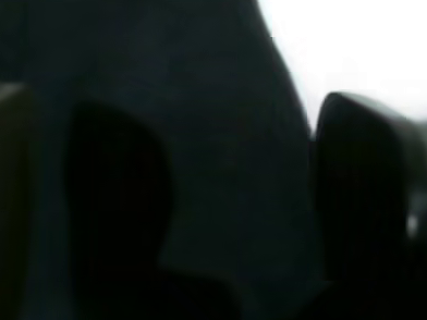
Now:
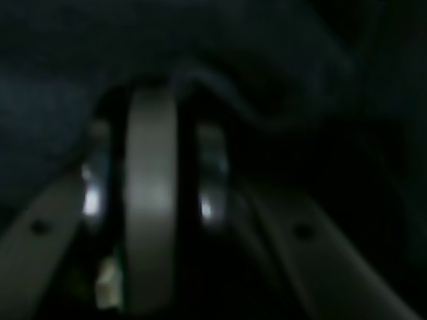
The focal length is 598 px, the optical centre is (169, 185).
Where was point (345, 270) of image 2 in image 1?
on the gripper
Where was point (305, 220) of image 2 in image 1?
on the gripper
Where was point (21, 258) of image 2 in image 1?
on the gripper
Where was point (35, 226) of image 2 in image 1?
on the gripper
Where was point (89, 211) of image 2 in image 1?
on the gripper
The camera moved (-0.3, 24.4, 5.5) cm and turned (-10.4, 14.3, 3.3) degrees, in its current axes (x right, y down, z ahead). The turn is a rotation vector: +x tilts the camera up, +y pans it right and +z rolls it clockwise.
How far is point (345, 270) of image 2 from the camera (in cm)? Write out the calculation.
Same point in image 1: it moves with the camera, so can't triangulate
Estimated depth ≈ 7.6 cm
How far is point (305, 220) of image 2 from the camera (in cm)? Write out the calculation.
Same point in image 1: it moves with the camera, so can't triangulate
Estimated depth ≈ 8.5 cm
